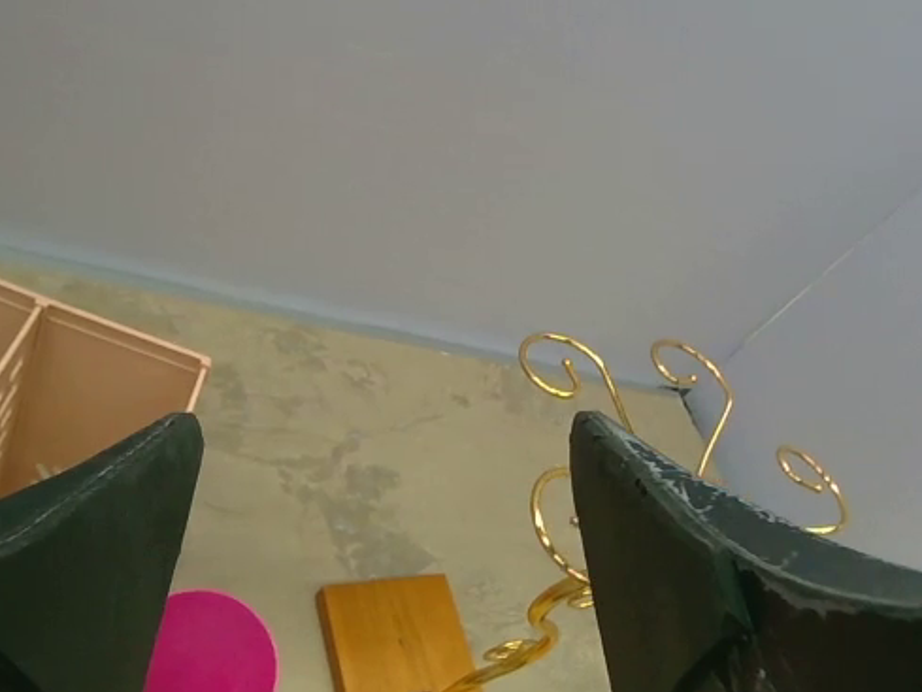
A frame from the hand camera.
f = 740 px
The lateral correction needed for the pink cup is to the left.
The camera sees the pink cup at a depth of 41 centimeters.
